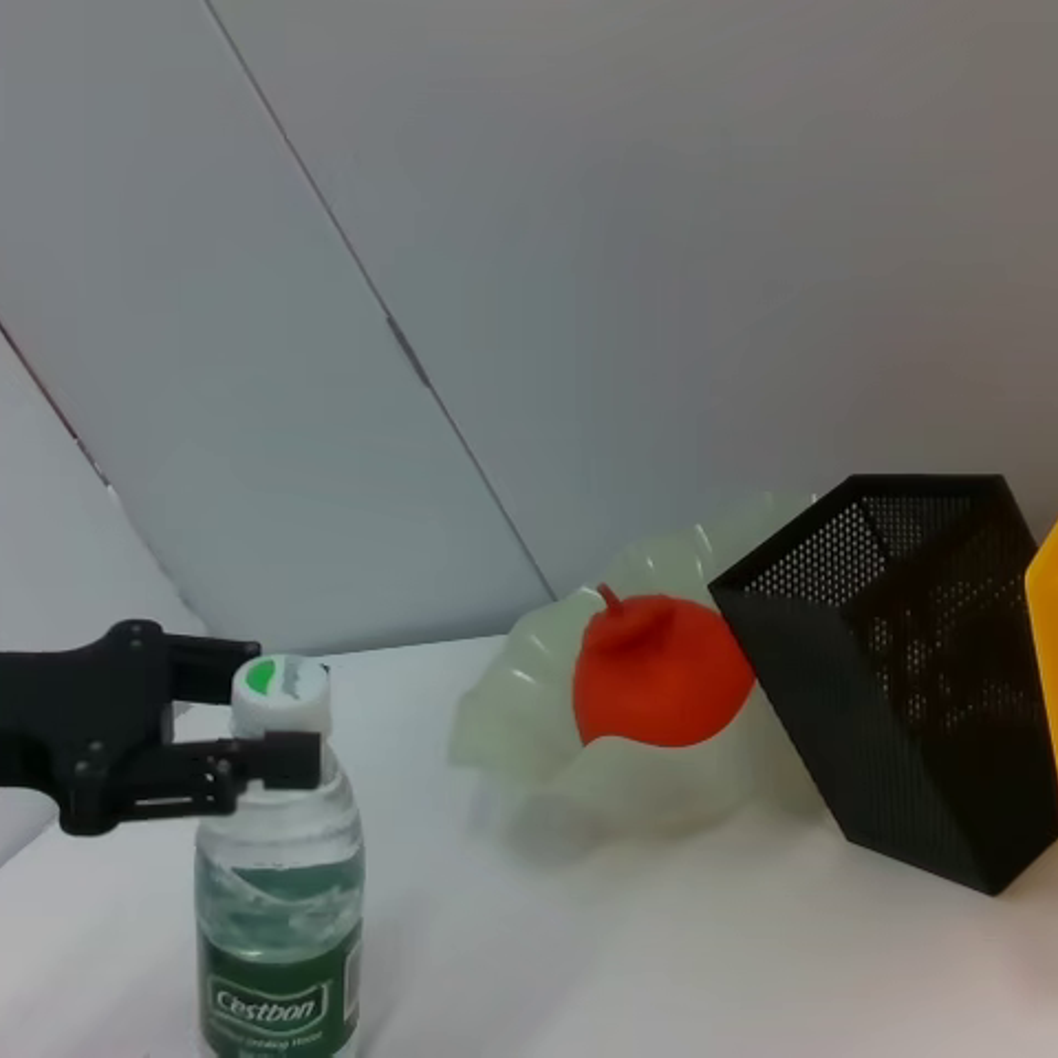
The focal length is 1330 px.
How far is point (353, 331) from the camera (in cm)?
79.5
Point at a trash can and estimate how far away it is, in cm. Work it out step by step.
Position in the image: (878, 616)
Opposite edges: (834, 492), (1033, 861)
Size in the image = √((1033 - 834)² + (861 - 492)²) = 419 px
Real size ≈ 13.3 cm
Distance from the camera = focal length × real size / size in the image = 1330 × 13.3 / 419 = 42.2 cm
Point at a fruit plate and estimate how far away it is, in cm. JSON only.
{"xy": [609, 787], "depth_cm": 52.1}
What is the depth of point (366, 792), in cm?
73.8
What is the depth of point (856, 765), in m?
0.433
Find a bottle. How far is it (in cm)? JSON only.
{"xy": [281, 865], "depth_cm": 44.5}
